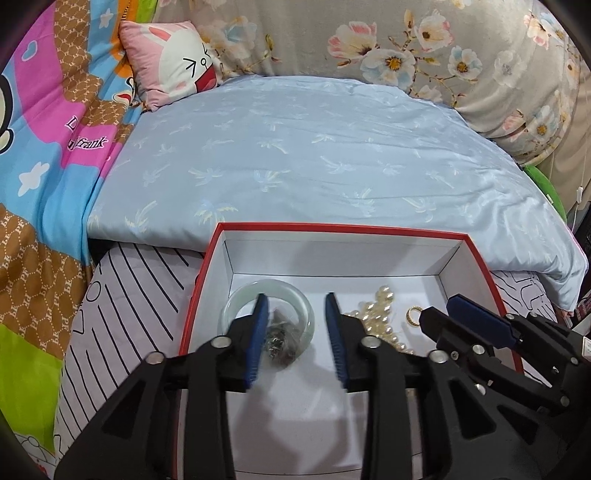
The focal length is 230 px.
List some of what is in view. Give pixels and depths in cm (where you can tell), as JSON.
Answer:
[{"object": "pink bunny pillow", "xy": [174, 67], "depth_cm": 45.4}, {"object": "light blue quilt", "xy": [314, 155], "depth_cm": 30.1}, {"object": "gold ring", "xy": [414, 314]}, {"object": "pearl strand", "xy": [373, 314]}, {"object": "pale green bangle", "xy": [270, 286]}, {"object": "silver watch", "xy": [281, 340], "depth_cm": 15.1}]

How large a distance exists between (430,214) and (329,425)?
0.241 meters

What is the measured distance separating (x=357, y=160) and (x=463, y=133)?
65.4 cm

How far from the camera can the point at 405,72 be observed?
63.8 centimetres

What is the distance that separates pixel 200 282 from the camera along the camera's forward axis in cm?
13.2

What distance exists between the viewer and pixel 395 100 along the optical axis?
644 millimetres

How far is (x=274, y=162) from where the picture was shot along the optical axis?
0.915 ft

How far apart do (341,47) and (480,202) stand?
73.8 centimetres

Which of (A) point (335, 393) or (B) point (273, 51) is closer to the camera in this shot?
(A) point (335, 393)

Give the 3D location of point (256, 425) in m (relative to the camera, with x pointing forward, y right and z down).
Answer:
(0.119, -0.028, 0.131)

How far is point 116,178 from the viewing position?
244mm

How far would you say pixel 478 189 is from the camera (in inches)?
11.98

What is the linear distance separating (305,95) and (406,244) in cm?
57.6

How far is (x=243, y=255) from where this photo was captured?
0.188 meters

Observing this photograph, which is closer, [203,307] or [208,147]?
[203,307]

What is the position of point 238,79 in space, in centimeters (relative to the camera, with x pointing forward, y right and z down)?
(67.1, -21.3, -59.6)

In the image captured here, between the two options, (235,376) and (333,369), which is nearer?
(235,376)

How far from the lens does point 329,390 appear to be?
14.1cm
